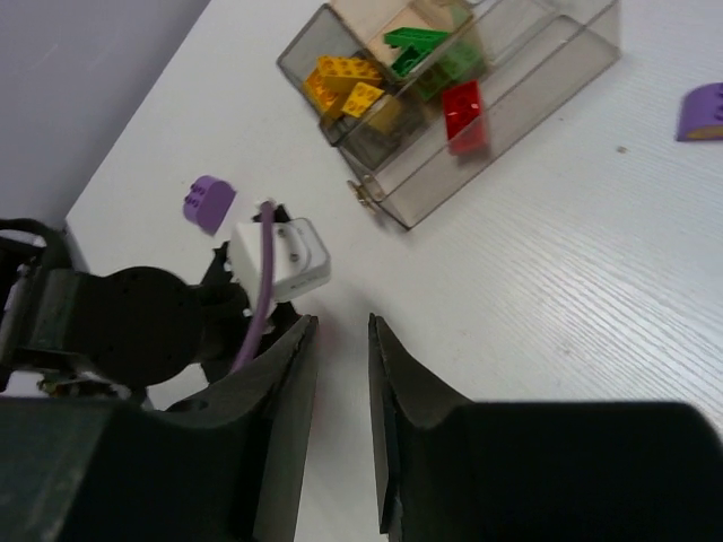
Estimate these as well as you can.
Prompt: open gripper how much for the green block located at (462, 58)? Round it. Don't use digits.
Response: three centimetres

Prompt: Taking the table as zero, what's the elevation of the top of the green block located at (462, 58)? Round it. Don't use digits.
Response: five centimetres

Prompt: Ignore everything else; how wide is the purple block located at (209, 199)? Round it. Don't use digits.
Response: five centimetres

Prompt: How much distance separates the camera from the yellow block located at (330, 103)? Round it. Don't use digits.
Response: forty-seven centimetres

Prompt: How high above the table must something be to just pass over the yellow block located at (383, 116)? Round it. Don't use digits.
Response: six centimetres

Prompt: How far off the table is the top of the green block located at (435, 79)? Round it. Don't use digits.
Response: five centimetres

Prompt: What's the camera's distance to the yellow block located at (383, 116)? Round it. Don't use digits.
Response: thirty-nine centimetres

